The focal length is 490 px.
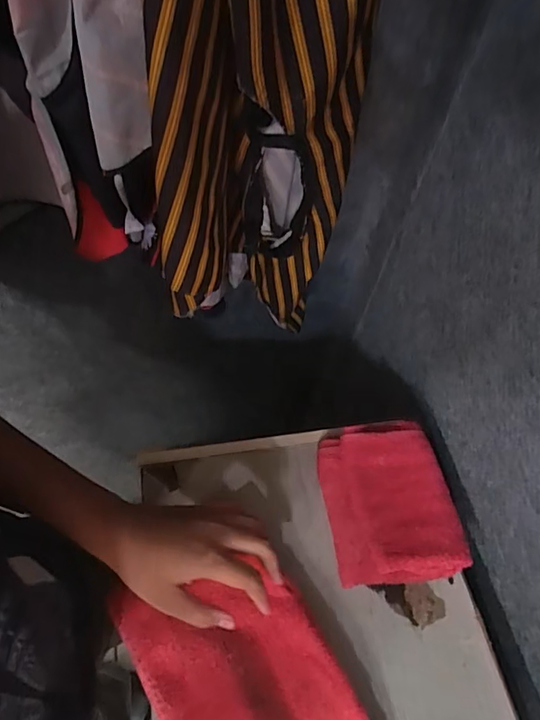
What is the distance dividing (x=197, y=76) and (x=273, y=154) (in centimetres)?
14.0

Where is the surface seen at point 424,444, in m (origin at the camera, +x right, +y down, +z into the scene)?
(0.154, 0.085, 0.505)

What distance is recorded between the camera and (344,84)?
1.113 ft

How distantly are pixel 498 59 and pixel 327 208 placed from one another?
0.543 ft

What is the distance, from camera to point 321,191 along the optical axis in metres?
0.413

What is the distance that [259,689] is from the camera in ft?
1.283

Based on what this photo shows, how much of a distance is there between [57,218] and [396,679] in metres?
0.532

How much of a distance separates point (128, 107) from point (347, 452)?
358 mm

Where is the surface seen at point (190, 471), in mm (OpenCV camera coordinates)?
(-85, 116, 502)

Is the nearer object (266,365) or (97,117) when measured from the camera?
(97,117)

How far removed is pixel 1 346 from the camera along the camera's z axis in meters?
0.648

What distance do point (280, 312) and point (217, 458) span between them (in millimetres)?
183

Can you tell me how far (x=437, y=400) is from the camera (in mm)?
549

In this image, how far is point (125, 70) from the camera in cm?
28.4

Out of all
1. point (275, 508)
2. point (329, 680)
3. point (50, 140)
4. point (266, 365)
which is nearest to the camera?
point (50, 140)

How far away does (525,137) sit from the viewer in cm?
37.7

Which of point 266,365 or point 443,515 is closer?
point 443,515

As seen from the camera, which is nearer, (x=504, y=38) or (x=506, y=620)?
(x=504, y=38)

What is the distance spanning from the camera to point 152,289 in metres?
0.598

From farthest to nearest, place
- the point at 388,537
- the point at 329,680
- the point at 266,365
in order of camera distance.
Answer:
the point at 266,365
the point at 388,537
the point at 329,680

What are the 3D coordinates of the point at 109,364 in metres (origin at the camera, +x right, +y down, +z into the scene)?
(-0.262, 0.007, 0.767)

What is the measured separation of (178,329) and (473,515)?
43.5 centimetres

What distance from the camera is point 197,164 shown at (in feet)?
1.030
